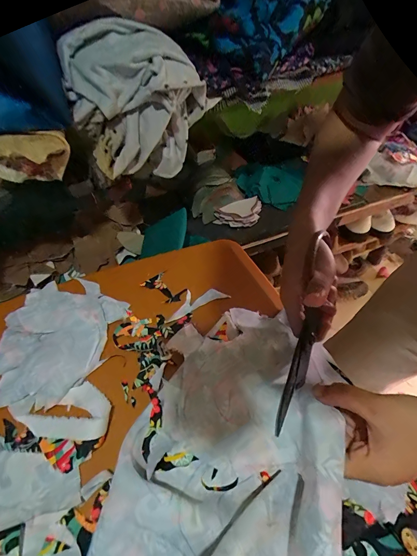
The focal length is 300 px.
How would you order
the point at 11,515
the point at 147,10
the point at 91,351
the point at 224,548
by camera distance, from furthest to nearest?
the point at 147,10 > the point at 91,351 > the point at 11,515 > the point at 224,548

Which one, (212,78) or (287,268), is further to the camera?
(212,78)

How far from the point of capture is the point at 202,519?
0.231 meters

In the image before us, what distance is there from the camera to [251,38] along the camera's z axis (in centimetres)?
46.0

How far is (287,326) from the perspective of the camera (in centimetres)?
35.1

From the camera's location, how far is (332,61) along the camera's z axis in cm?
51.9

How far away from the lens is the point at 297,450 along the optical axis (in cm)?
25.5

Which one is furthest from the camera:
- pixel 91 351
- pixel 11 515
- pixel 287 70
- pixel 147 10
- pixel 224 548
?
pixel 287 70

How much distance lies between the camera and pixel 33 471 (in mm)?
282

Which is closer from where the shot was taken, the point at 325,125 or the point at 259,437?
the point at 259,437

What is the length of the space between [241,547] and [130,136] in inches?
18.22

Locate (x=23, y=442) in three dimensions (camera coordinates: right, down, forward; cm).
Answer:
(-18.7, 16.6, 30.1)

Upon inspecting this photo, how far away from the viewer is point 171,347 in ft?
1.169

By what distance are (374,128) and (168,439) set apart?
1.368 feet

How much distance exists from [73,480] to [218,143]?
793 millimetres

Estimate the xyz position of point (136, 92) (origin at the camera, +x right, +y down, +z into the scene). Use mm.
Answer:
(-96, -248, 397)

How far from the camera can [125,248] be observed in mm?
607

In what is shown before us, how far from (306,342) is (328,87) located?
3.206ft

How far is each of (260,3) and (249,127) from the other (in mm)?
411

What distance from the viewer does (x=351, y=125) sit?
358mm

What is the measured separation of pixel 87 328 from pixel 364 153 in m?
0.409

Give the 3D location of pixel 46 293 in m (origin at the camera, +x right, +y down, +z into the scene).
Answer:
(-0.230, 0.023, 0.424)

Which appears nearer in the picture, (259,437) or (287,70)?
(259,437)
